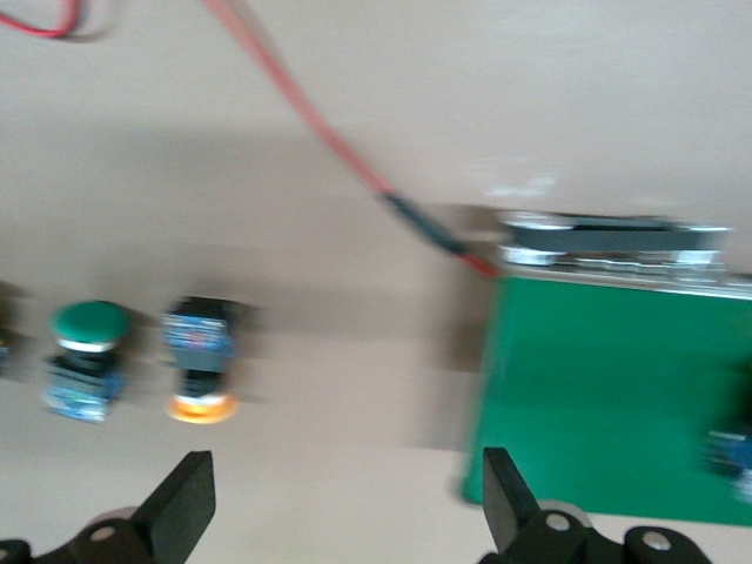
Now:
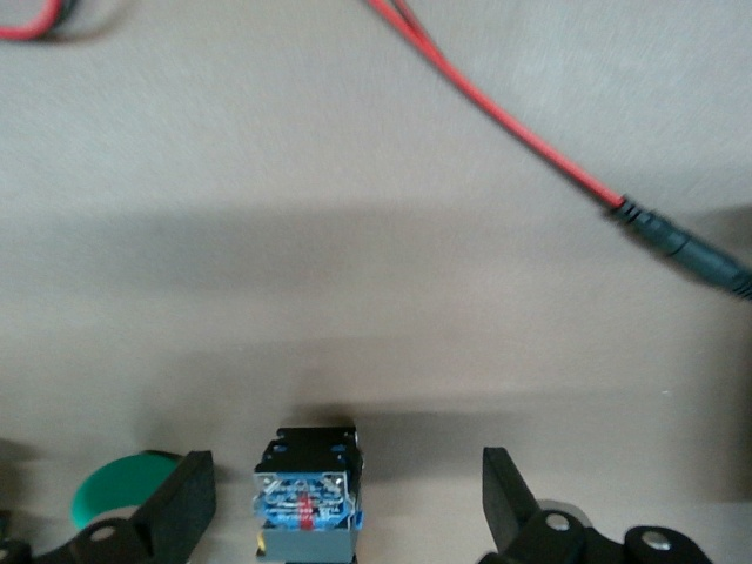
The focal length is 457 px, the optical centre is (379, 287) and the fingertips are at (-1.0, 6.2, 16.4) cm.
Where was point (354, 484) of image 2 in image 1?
[230, 330]
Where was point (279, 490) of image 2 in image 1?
[180, 325]
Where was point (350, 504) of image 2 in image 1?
[227, 339]
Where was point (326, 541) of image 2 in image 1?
[207, 358]
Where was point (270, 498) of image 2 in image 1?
[174, 330]
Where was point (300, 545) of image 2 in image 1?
[189, 358]
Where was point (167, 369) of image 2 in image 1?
[117, 249]
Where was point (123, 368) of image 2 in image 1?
[88, 245]
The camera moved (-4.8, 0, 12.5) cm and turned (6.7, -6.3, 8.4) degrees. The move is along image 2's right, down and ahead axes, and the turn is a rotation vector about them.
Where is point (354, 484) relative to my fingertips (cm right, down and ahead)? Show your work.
In image 1: (230, 330)
Lens distortion: small
With the camera's turn undone = (230, 330) rotated by (-6.7, 6.3, -8.4) degrees = (293, 400)
Shift in y = 400 - 484 = -84 px
Pixels from centre = 400 - 287 = 113 px
Depth = (focal length * move down - pixels from centre * move ahead) / shift = (457 * 0 - 113 * 12.5) / (-84) = (0 - 1412.5) / (-84) = -1412.5 / (-84) = 16.8 cm
Right of the camera = (x - centre x) * depth / focal length = (354 - 379) * 16.8 / 457 = -0.9 cm
Down from the camera = (y - centre y) * depth / focal length = (484 - 287) * 16.8 / 457 = 7.2 cm
From the fingertips = (right, down, depth) - fingertips = (-0.9, 7.2, 16.8) - (-1.0, 6.2, 16.4) = (0.1, 1.0, 0.4) cm
Is that point where the fingertips would close? maybe
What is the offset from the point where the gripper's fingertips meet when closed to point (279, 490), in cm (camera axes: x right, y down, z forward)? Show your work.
In image 1: (180, 325)
Lens distortion: small
With the camera's turn undone = (180, 325) rotated by (-6.7, 6.3, -8.4) degrees = (245, 402)
Shift in y = 402 - 490 = -88 px
Pixels from centre = 402 - 287 = 115 px
Depth = (focal length * move down - pixels from centre * move ahead) / shift = (457 * 0 - 115 * 12.5) / (-88) = (0 - 1437.5) / (-88) = -1437.5 / (-88) = 16.3 cm
Right of the camera = (x - centre x) * depth / focal length = (279 - 379) * 16.3 / 457 = -3.6 cm
Down from the camera = (y - centre y) * depth / focal length = (490 - 287) * 16.3 / 457 = 7.2 cm
From the fingertips = (right, down, depth) - fingertips = (-3.6, 7.2, 16.3) - (-1.0, 6.2, 16.4) = (-2.6, 1.0, -0.1) cm
Is that point where the fingertips would close? maybe
